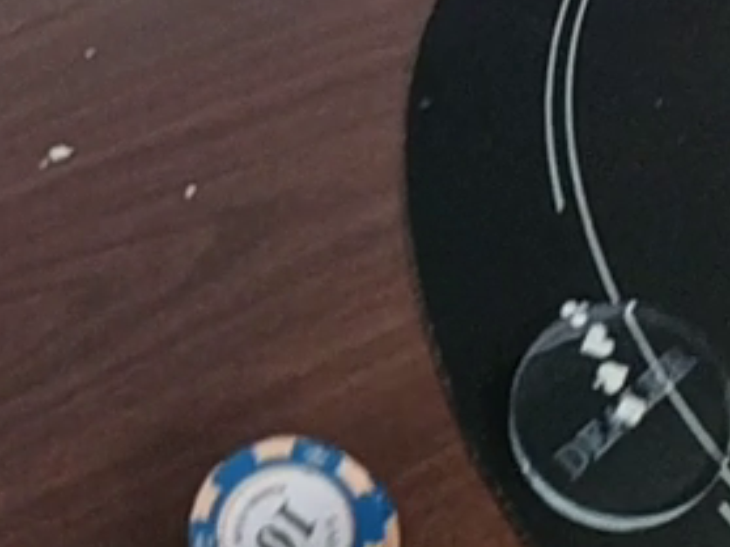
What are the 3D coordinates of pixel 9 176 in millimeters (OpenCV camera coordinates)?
(-125, -33, 292)

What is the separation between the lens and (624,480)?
21.1cm

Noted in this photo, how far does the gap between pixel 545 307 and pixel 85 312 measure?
137mm

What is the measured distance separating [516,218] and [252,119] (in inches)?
3.78

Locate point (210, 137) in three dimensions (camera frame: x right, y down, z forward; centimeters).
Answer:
(-5.2, -4.5, 29.0)

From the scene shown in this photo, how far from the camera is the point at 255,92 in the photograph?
29.7cm

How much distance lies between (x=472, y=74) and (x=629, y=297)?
0.10 meters

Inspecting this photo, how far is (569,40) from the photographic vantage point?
0.954ft

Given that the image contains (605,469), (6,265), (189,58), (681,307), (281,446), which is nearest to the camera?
(281,446)

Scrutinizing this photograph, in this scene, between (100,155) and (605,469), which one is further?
(100,155)

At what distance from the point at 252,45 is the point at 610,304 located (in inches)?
6.27

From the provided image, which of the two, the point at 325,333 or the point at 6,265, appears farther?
the point at 6,265

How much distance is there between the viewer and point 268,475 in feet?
0.58

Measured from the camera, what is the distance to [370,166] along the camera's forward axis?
0.28m

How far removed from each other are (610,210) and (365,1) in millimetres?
125

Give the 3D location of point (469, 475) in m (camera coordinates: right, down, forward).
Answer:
(0.027, 0.052, 0.224)

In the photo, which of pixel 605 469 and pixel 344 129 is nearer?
pixel 605 469

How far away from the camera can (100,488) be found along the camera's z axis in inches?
9.17

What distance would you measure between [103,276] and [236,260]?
0.143ft

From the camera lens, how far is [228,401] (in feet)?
0.79

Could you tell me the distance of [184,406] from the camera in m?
0.24

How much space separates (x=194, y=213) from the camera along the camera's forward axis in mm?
275

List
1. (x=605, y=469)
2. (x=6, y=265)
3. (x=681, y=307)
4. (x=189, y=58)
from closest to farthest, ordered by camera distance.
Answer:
(x=605, y=469) < (x=681, y=307) < (x=6, y=265) < (x=189, y=58)
